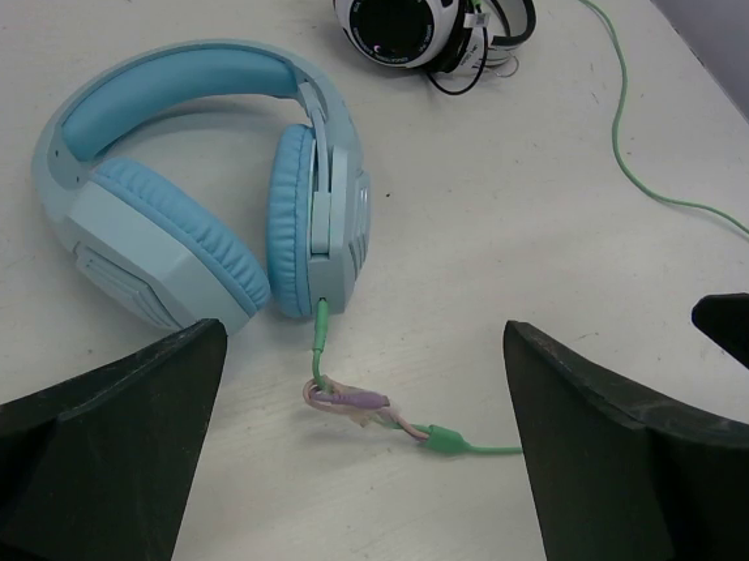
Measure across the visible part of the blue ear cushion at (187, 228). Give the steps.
Actual size ~ 9.9 cm
Edges: (109, 161), (268, 297)
Size in pixels = sqrt((268 - 109)**2 + (297 - 161)**2) = 209 px
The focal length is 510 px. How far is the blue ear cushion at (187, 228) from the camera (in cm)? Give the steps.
Depth = focal length * actual size / size in pixels = 510 * 9.9 / 209 = 24.2 cm
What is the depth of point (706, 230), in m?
0.467
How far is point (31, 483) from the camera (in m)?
0.070
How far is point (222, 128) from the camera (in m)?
0.378
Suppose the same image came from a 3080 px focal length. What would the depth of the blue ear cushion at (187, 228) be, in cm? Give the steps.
Depth = focal length * actual size / size in pixels = 3080 * 9.9 / 209 = 145.9 cm
